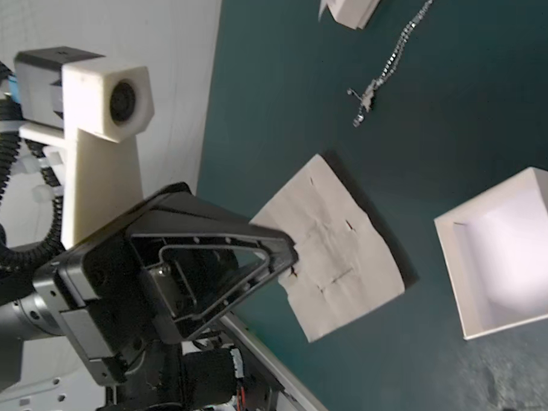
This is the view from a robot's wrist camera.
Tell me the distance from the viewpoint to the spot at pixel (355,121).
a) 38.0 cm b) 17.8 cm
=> a
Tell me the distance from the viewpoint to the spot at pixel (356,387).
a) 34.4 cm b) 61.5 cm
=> a
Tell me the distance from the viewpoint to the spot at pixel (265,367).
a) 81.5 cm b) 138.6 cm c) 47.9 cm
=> c
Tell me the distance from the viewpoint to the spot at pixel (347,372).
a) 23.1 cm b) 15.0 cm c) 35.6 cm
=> c
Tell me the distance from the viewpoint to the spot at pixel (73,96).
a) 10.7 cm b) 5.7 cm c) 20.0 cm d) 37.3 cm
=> c
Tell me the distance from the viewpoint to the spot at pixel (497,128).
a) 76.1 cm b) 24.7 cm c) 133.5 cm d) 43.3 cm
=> b
